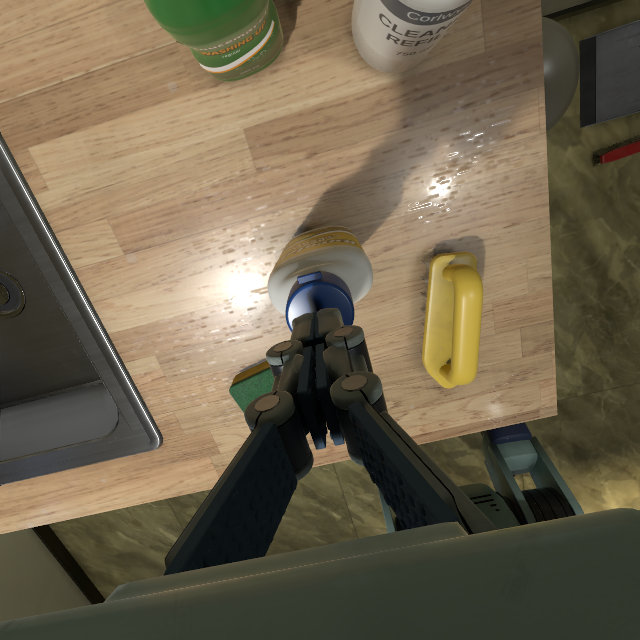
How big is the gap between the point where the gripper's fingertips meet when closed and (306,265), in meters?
0.09

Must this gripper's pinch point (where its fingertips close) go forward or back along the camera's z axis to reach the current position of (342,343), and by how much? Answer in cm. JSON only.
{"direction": "back", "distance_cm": 3.1}

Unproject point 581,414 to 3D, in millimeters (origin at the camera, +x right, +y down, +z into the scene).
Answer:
(1151, 416, 1570)

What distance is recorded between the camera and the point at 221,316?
0.43 meters

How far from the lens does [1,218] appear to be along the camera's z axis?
55.5 centimetres

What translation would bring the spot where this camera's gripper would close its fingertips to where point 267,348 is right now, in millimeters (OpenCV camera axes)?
(-66, 23, 277)

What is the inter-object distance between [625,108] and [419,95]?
1270 millimetres

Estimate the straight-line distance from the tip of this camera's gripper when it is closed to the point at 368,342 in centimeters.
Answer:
28.1

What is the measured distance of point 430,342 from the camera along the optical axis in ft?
1.32

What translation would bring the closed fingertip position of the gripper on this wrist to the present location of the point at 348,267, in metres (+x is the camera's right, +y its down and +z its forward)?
(0.018, -0.048, 0.067)

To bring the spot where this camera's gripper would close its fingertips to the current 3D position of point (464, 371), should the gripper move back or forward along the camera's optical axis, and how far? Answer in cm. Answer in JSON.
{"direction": "forward", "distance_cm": 19.3}

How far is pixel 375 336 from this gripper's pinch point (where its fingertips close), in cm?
27.9

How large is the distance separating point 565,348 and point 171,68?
1634mm

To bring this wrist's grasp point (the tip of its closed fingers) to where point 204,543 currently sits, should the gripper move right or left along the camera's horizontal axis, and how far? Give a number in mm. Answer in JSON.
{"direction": "left", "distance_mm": 24}

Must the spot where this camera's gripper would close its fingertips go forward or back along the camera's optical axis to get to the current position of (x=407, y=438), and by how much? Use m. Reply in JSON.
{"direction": "back", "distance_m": 0.078}

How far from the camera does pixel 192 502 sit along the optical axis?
1762 millimetres

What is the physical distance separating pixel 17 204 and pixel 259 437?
447 mm

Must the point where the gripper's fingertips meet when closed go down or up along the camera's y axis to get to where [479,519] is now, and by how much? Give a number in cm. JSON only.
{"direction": "down", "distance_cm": 2.5}

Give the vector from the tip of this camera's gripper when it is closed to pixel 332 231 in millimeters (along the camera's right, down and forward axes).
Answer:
(11, -97, 168)

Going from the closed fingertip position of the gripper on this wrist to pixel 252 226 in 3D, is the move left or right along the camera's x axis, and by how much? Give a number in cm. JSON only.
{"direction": "left", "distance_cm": 7.5}
